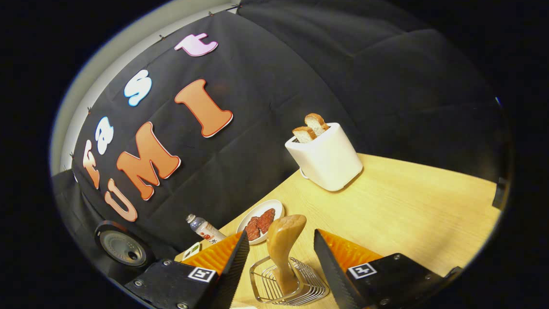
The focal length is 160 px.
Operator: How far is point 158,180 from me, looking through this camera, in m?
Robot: 0.57 meters.
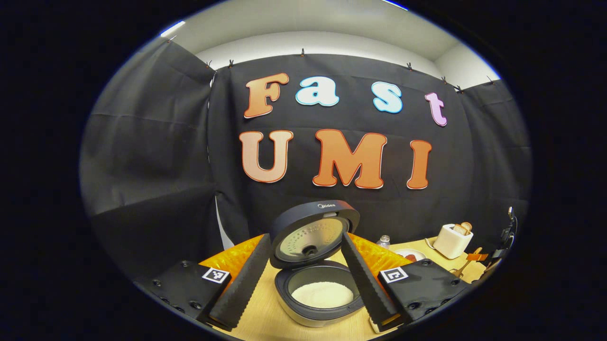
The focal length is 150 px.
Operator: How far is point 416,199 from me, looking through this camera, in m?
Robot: 0.65 meters.
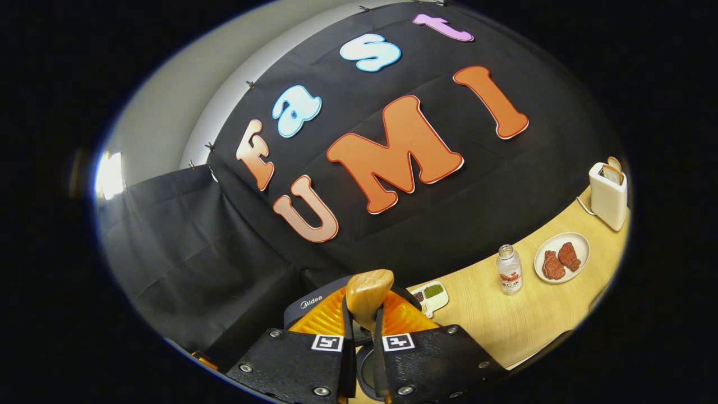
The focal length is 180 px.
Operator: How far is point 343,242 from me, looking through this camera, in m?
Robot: 0.72 meters.
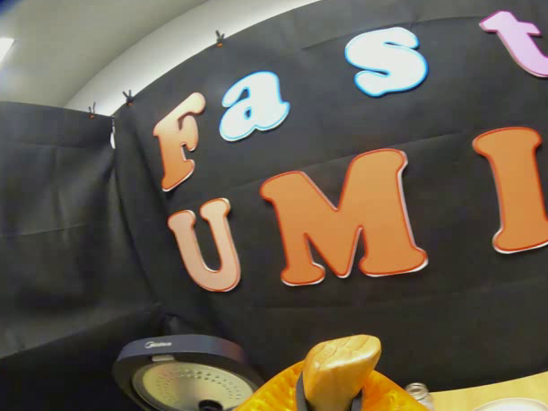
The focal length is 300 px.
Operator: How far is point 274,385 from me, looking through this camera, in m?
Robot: 0.09 meters.
